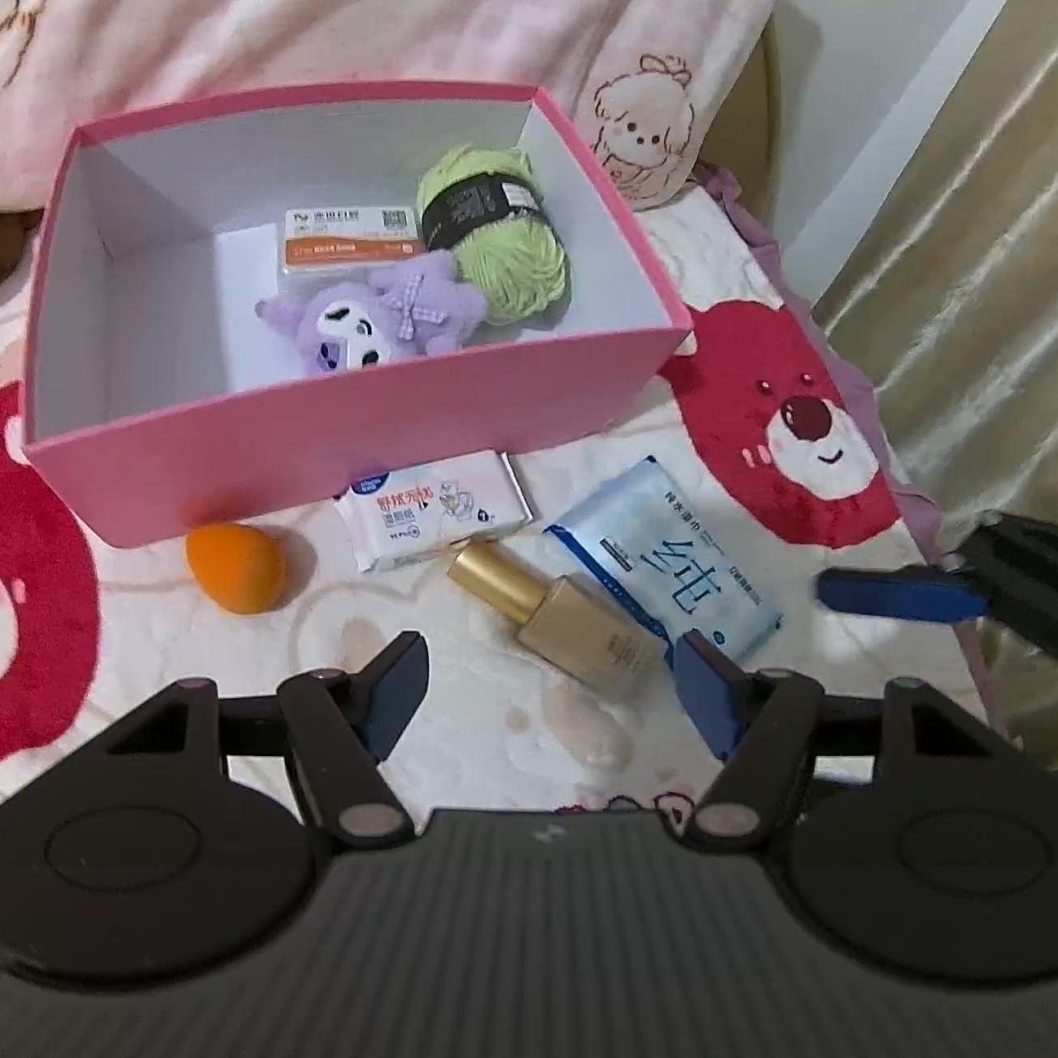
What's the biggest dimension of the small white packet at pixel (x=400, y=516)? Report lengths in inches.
3.5

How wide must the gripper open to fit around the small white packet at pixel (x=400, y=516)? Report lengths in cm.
4.4

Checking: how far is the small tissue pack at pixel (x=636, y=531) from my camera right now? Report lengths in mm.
324

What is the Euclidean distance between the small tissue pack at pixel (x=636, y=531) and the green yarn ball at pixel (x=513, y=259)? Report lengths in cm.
16.0

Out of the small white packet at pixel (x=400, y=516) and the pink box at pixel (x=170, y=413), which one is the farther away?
small white packet

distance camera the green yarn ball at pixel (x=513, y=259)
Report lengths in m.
0.303

